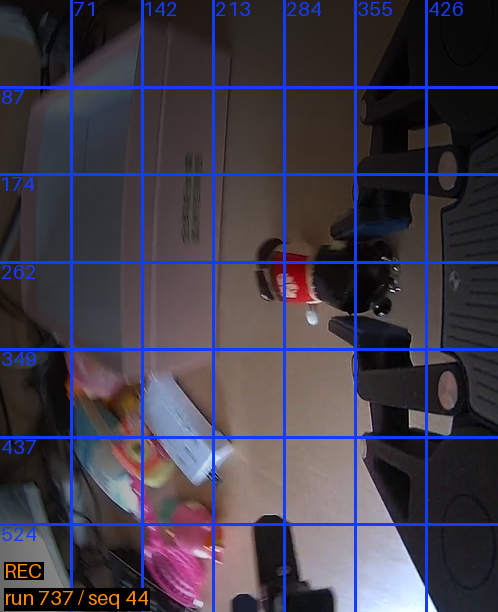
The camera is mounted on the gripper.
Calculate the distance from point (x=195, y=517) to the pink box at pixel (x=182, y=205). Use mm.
roughly 225 mm

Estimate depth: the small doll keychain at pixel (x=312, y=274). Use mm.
roughly 135 mm

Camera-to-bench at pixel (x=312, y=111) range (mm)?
roughly 172 mm

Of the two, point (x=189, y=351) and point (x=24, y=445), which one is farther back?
point (x=24, y=445)

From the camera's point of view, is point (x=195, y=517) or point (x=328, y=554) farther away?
point (x=195, y=517)

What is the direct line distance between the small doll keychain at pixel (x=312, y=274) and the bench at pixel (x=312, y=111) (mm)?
roughly 97 mm

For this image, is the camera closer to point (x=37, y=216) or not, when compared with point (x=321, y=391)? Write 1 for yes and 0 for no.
0

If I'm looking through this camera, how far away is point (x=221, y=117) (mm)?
roughly 207 mm

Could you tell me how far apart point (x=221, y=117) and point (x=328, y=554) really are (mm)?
roughly 288 mm

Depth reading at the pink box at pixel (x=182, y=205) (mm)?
roughly 203 mm

